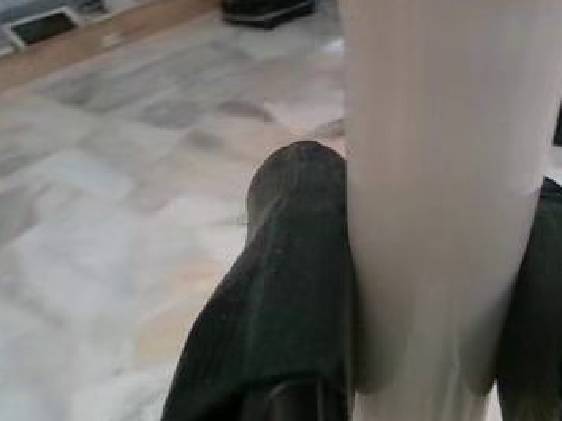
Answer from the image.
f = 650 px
Query: Can you estimate how far the spot at (453, 417) is from the spot at (491, 292)?
(A) 2.5 cm (B) 24.8 cm (C) 5.4 cm (D) 11.5 cm
Result: A
Query: Could you check if the spot at (353, 198) is closer to the camera than 9 cm?
(A) No (B) Yes
Result: B
Query: delta depth the spot at (102, 393) vs the spot at (491, 292)?
(A) 53.6 cm (B) 99.9 cm
Result: B
